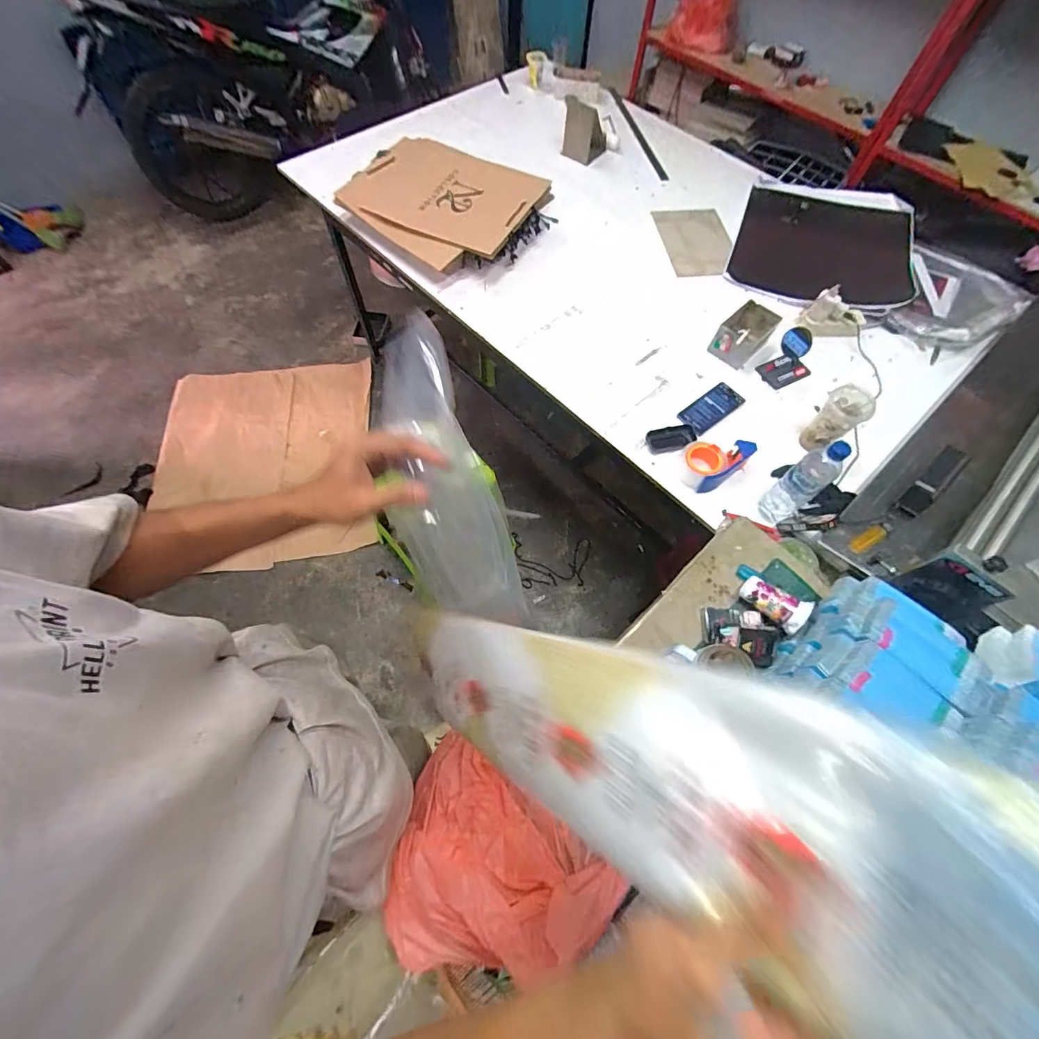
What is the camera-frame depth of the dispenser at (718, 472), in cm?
96.9
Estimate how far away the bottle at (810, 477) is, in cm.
85.3
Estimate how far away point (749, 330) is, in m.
1.08
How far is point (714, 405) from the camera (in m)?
1.05
